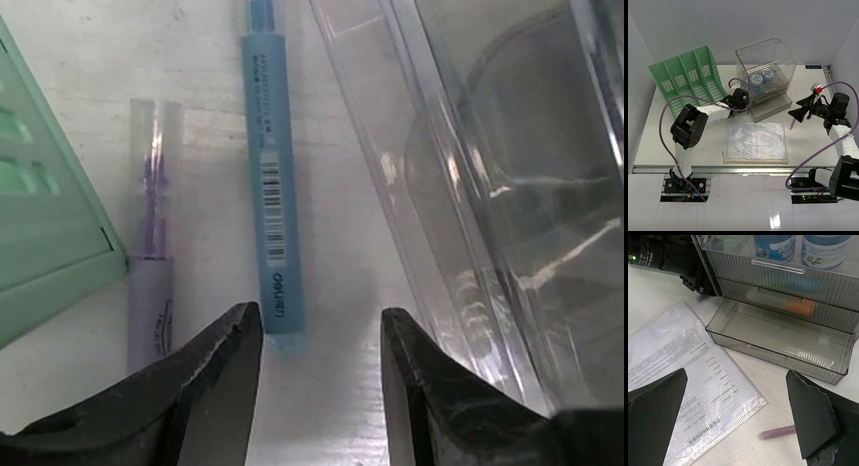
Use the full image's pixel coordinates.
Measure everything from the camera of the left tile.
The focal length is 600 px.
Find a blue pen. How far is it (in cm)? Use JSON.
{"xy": [272, 140], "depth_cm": 15.2}
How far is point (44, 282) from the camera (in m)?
0.10
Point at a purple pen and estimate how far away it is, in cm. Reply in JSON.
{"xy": [151, 238], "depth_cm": 14.8}
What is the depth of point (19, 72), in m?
0.14
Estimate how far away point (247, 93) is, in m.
0.15
